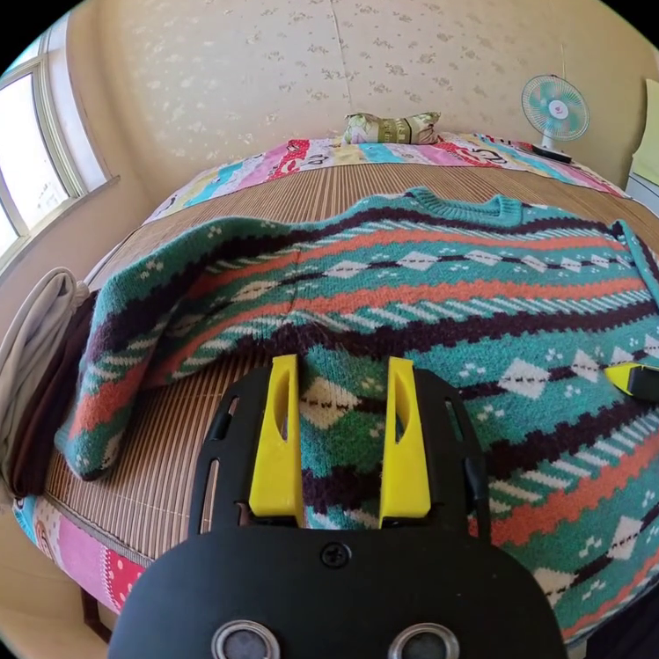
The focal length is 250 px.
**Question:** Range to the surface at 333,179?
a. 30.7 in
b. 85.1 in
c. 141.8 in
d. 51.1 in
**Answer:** a

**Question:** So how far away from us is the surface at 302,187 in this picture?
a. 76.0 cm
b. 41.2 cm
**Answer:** a

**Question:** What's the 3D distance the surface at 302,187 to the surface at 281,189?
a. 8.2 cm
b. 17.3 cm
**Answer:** a

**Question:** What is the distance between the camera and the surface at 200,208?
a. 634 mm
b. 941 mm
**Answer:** b

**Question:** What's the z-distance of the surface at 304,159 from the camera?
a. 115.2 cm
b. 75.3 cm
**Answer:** a

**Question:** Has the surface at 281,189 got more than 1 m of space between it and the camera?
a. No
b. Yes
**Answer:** a

